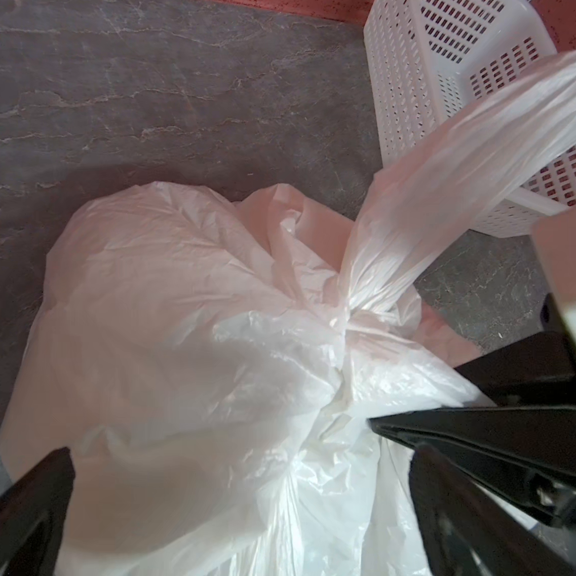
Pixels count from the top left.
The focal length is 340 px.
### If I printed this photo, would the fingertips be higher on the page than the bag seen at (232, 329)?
No.

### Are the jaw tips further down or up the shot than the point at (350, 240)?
The jaw tips are further down in the shot.

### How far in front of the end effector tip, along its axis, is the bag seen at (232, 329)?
Counting only the direction the gripper points, the bag is ahead of the jaw tips by 4.6 cm.

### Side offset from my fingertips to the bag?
The side-to-side move that centers the gripper on the bag is 0.3 cm to the left.

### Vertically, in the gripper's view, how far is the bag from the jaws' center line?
The up/down move of the end effector in its own frame that lines it up with the bag is 1.0 cm up.

